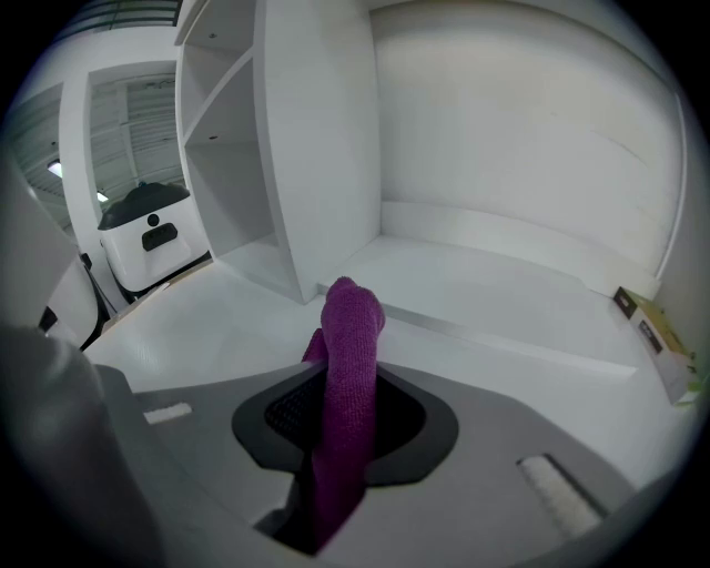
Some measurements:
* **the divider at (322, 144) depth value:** 14 centimetres
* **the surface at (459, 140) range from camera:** 20 centimetres
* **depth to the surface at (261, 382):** 7 centimetres
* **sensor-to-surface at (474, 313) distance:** 14 centimetres
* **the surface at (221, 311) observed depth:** 18 centimetres
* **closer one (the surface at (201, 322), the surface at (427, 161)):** the surface at (201, 322)
